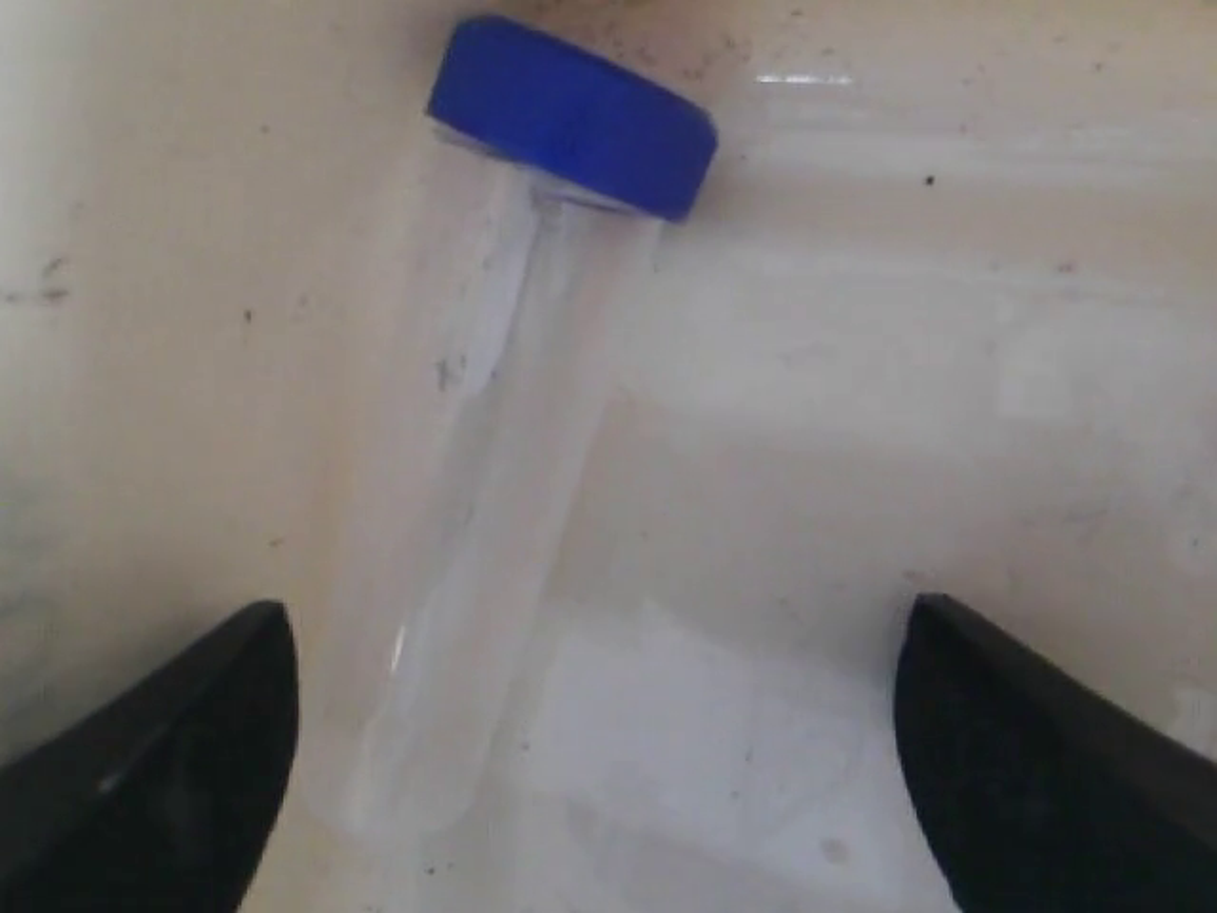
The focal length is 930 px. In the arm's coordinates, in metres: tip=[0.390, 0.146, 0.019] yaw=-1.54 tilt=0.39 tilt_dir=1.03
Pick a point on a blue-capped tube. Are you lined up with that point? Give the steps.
Blue-capped tube: pixel (499, 514)
Going straight down, the gripper lands at: (637, 621)
Error right in the picture ≈ -0.022 m
Error up in the picture ≈ 0.015 m
Picture right, in the arm's axes = (cos(yaw), sin(yaw)) = (cos(-1.54), sin(-1.54)) = (0.031, -1.000)
Picture up, in the arm's axes = (-sin(yaw), cos(yaw)) = (1.000, 0.031)
Move = error right × picture right + error up × picture up = -0.022 × (0.031, -1.000) + 0.015 × (1.000, 0.031) = (0.014, 0.022) m
Target = tip + move = (0.390, 0.146) + (0.014, 0.022) = (0.404, 0.168) m
Distance to move = √(0.014² + 0.022²) = 0.026 m
Lined up (within 0.02 m)? 0.026 ≥ 0.02, so no
